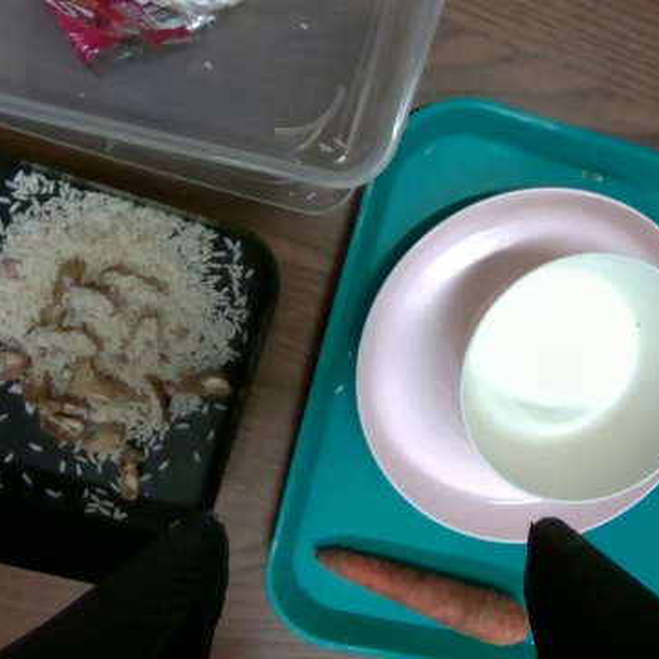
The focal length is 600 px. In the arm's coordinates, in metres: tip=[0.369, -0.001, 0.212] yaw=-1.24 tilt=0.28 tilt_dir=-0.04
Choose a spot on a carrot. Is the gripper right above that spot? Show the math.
Carrot: at (469, 606)
Spot straight below the gripper: (334, 317)
Gap right in the image ≈ 0.073 m
Gap up in the image ≈ -0.159 m
Image right, in the arm's axes = (cos(yaw), sin(yaw)) = (cos(-1.24), sin(-1.24)) = (0.325, -0.946)
Image up, in the arm's axes = (-sin(yaw), cos(yaw)) = (0.946, 0.325)
Move = gap right × image right + gap up × image up = 0.073 × (0.325, -0.946) + (-0.159) × (0.946, 0.325) = (-0.127, -0.121) m
Goal = tip + move = (0.369, -0.001) + (-0.127, -0.121) = (0.242, -0.122) m
Length of the move = √((-0.127)² + (-0.121)²) = 0.175 m
Lined up (within 0.02 m)? 0.175 ≥ 0.02, so no
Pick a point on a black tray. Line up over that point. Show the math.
Black tray: at (13, 524)
Spot straight below the gripper: (334, 317)
Gap right in the image ≈ -0.171 m
Gap up in the image ≈ -0.112 m
Image right, in the arm's axes = (cos(yaw), sin(yaw)) = (cos(-1.24), sin(-1.24)) = (0.325, -0.946)
Image up, in the arm's axes = (-sin(yaw), cos(yaw)) = (0.946, 0.325)
Move = gap right × image right + gap up × image up = -0.171 × (0.325, -0.946) + (-0.112) × (0.946, 0.325) = (-0.162, 0.125) m
Goal = tip + move = (0.369, -0.001) + (-0.162, 0.125) = (0.207, 0.124) m
Length of the move = √((-0.162)² + 0.125²) = 0.205 m
Already lined up (within 0.02 m)? 0.205 ≥ 0.02, so no
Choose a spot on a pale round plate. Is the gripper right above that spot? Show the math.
Pale round plate: at (529, 227)
Spot straight below the gripper: (334, 317)
Gap right in the image ≈ 0.096 m
Gap up in the image ≈ 0.045 m
Image right, in the arm's axes = (cos(yaw), sin(yaw)) = (cos(-1.24), sin(-1.24)) = (0.325, -0.946)
Image up, in the arm's axes = (-sin(yaw), cos(yaw)) = (0.946, 0.325)
Move = gap right × image right + gap up × image up = 0.096 × (0.325, -0.946) + 0.045 × (0.946, 0.325) = (0.074, -0.076) m
Goal = tip + move = (0.369, -0.001) + (0.074, -0.076) = (0.443, -0.077) m
Length of the move = √(0.074² + (-0.076)²) = 0.106 m
Lined up (within 0.02 m)? 0.106 ≥ 0.02, so no
